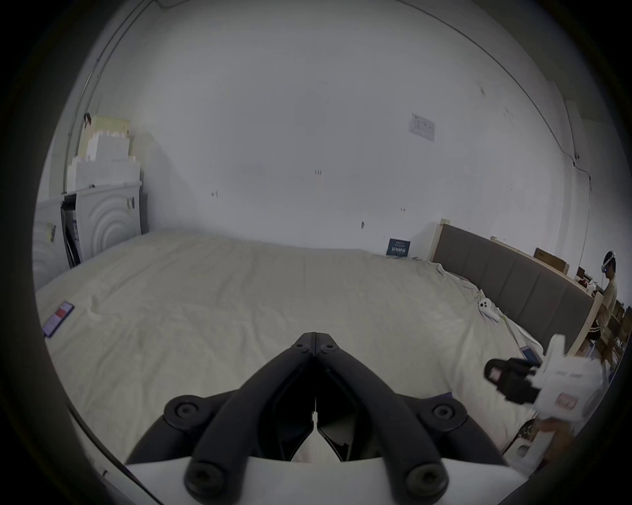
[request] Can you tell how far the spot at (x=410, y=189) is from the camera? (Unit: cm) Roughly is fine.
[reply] 114 cm.
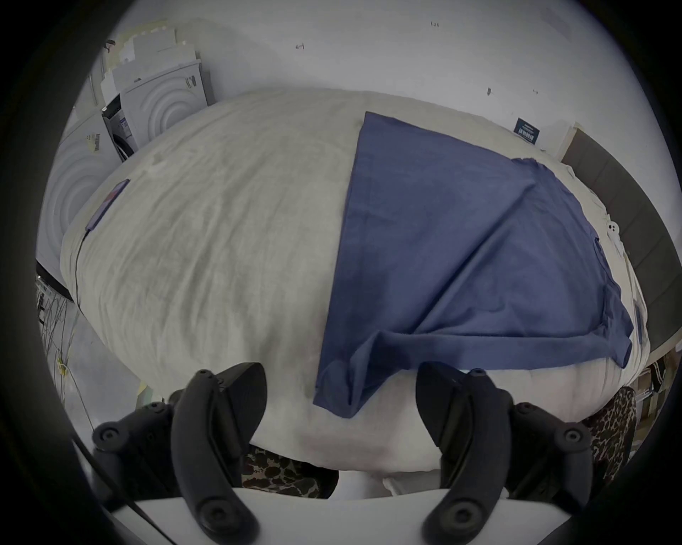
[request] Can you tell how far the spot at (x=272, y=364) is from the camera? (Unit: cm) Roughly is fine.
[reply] 12 cm.
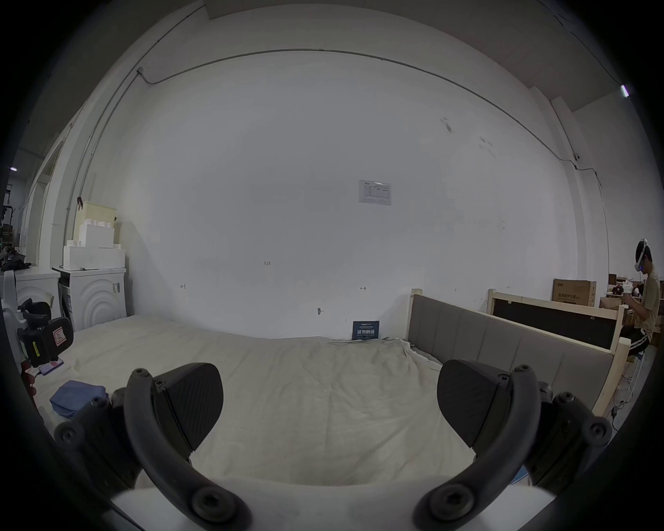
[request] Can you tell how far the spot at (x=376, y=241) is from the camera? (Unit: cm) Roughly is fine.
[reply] 125 cm.
